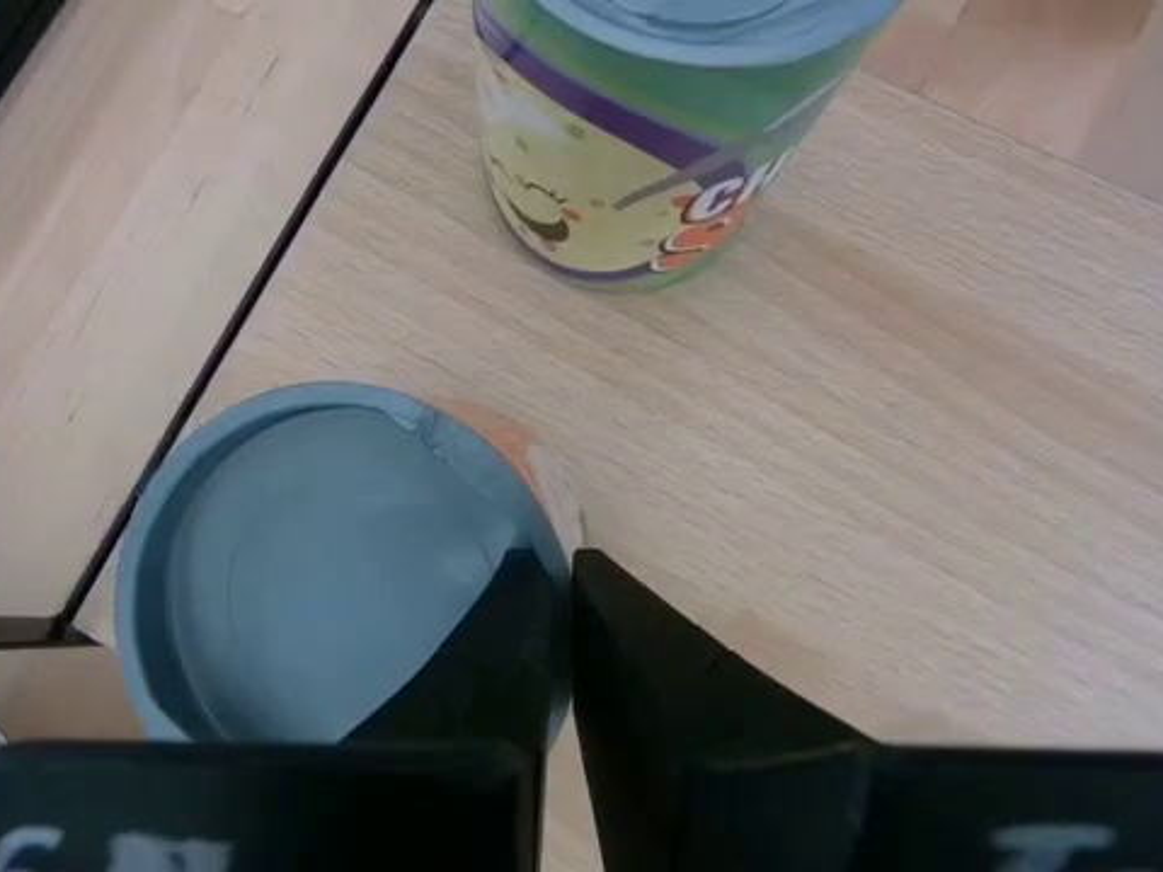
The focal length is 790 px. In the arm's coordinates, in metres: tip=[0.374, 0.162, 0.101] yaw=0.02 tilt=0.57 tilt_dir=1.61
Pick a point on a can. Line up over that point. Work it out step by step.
Can: pixel (652, 98)
Spot straight below the gripper: (532, 595)
Gap right in the image ~ 0.012 m
Gap up in the image ~ 0.060 m
Image right, in the arm's axes = (cos(yaw), sin(yaw)) = (cos(0.02), sin(0.02)) = (1.000, 0.020)
Image up, in the arm's axes = (-sin(yaw), cos(yaw)) = (-0.020, 1.000)
Move = gap right * image right + gap up * image up = 0.012 * (1.000, 0.020) + 0.060 * (-0.020, 1.000) = (0.011, 0.060) m
New position = tip + move = (0.374, 0.162) + (0.011, 0.060) = (0.385, 0.222) m
Length of the move = sqrt(0.011**2 + 0.060**2) = 0.061 m
Lined up to begin with (within 0.02 m)? 0.061 >= 0.02, so no
